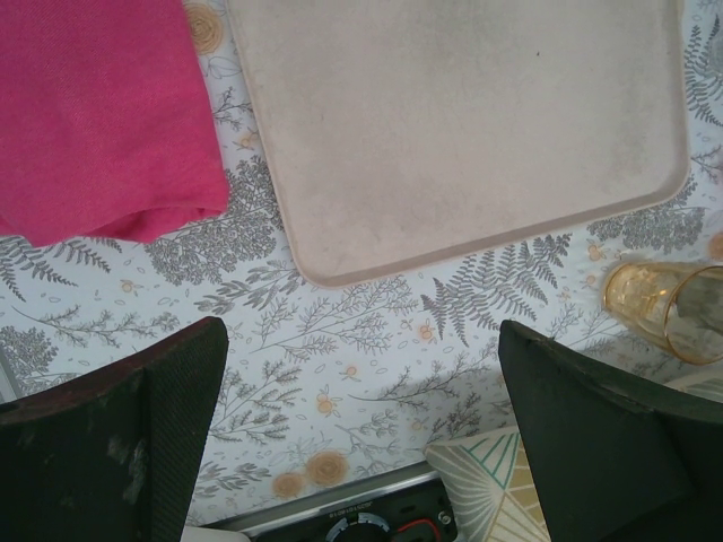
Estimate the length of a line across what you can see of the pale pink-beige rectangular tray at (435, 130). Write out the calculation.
Real span ≈ 39.3 cm
Edge pixels: (262, 143), (686, 143)
Span in the image = 686 - 262 = 424 px
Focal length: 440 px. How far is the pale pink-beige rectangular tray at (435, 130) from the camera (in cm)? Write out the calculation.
Depth = focal length × real span / span in the image = 440 × 39.3 / 424 = 40.8 cm
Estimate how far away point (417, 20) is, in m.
0.36
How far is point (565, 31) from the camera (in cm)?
38.3
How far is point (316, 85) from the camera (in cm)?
36.4
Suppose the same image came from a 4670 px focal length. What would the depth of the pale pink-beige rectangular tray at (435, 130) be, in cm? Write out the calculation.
Depth = focal length × real span / span in the image = 4670 × 39.3 / 424 = 432.9 cm
